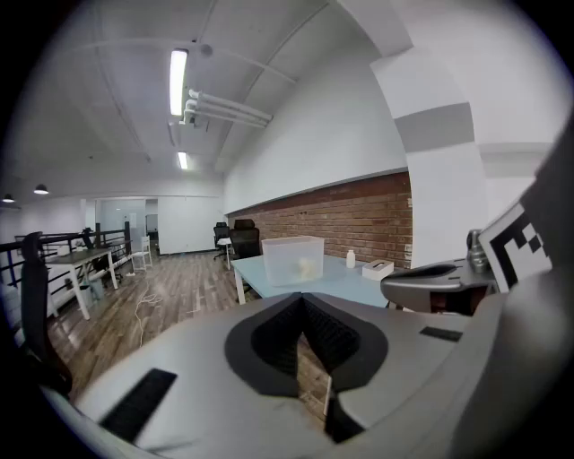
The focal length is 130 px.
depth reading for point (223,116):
1.60 m
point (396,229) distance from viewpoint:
0.81 m
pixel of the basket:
(291,259)
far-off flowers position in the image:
not in this picture
